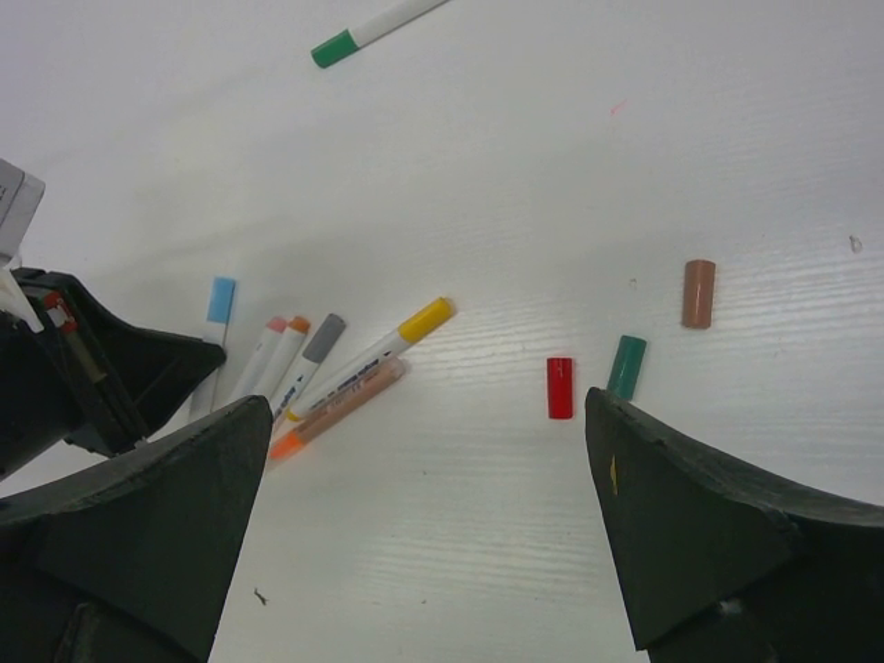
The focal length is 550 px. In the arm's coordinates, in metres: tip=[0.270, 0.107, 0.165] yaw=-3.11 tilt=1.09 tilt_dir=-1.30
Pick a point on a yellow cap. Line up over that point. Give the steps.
Yellow cap: at (431, 316)
Where the gripper would land: (549, 412)
Gap right in the image ≈ -0.061 m
Gap up in the image ≈ 0.053 m
Image right, in the arm's axes = (cos(yaw), sin(yaw)) = (cos(-3.11), sin(-3.11)) = (-1.000, -0.032)
Image up, in the arm's axes = (-sin(yaw), cos(yaw)) = (0.032, -1.000)
Move = gap right × image right + gap up × image up = -0.061 × (-1.000, -0.032) + 0.053 × (0.032, -1.000) = (0.063, -0.051) m
Goal = tip + move = (0.270, 0.107) + (0.063, -0.051) = (0.333, 0.056) m
Length of the move = √(0.063² + (-0.051)²) = 0.081 m
Lined up already (within 0.02 m)? 0.081 ≥ 0.02, so no
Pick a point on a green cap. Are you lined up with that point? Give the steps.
Green cap: at (339, 47)
Where the gripper would land: (549, 412)
Gap right in the image ≈ -0.119 m
Gap up in the image ≈ 0.229 m
Image right, in the arm's axes = (cos(yaw), sin(yaw)) = (cos(-3.11), sin(-3.11)) = (-1.000, -0.032)
Image up, in the arm's axes = (-sin(yaw), cos(yaw)) = (0.032, -1.000)
Move = gap right × image right + gap up × image up = -0.119 × (-1.000, -0.032) + 0.229 × (0.032, -1.000) = (0.126, -0.225) m
Goal = tip + move = (0.270, 0.107) + (0.126, -0.225) = (0.396, -0.118) m
Length of the move = √(0.126² + (-0.225)²) = 0.258 m
Lined up (within 0.02 m)? 0.258 ≥ 0.02, so no
